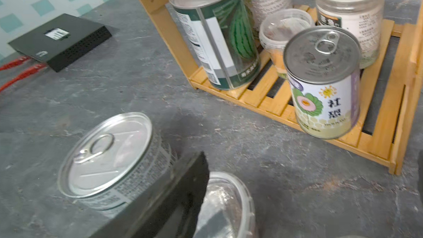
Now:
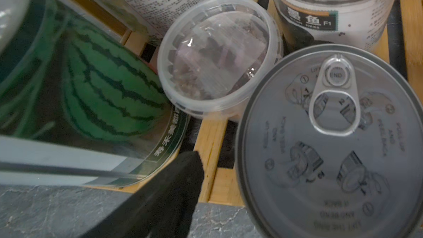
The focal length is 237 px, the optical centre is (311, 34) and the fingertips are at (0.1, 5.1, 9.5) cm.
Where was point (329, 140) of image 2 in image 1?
[320, 54]
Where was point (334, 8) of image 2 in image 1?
[340, 15]
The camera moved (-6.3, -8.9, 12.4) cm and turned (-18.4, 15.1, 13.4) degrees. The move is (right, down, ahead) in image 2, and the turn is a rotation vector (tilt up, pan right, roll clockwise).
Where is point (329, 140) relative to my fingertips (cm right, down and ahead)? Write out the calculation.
In image 1: (320, 54)
Lens distortion: small
Without the rotation = (320, 54) rotated by (18.4, -15.1, -13.4) degrees = (251, -19)
Disparity in y = -19 − 140 = -159 px
Pixels from centre = -19 − 34 = -53 px
Depth = (focal length × move down − pixels from centre × move ahead) ÷ disparity = (237 × (-8.9) − (-53) × 12.4) ÷ (-159) = (-2109.3 − (-657.2)) ÷ (-159) = -1452.1 ÷ (-159) = 9.1 cm
Right of the camera ≈ 0.7 cm
Down from the camera ≈ 3.8 cm
Offset = (right, down, depth) − fingertips = (0.7, 3.8, 9.1) − (0.1, 5.1, 9.5) = (0.6, -1.3, -0.4) cm
Between the fingers? maybe
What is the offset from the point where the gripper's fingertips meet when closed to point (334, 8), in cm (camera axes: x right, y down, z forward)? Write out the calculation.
In image 1: (340, 15)
Lens distortion: small
Without the rotation = (340, 15) rotated by (18.4, -15.1, -13.4) degrees = (262, -66)
Disparity in y = -66 − 8 = -74 px
Pixels from centre = -66 − 34 = -100 px
Depth = (focal length × move down − pixels from centre × move ahead) ÷ disparity = (237 × (-8.9) − (-100) × 12.4) ÷ (-74) = (-2109.3 − (-1240)) ÷ (-74) = -869.3 ÷ (-74) = 11.7 cm
Right of the camera = (x − centre x) × depth ÷ focal length = (334 − 311) × 11.7 ÷ 237 = 1.1 cm
Down from the camera = (y − centre y) × depth ÷ focal length = (8 − 34) × 11.7 ÷ 237 = -1.3 cm
Offset = (right, down, depth) − fingertips = (1.1, -1.3, 11.7) − (0.1, 5.1, 9.5) = (1.0, -6.4, 2.2) cm
Between the fingers? no
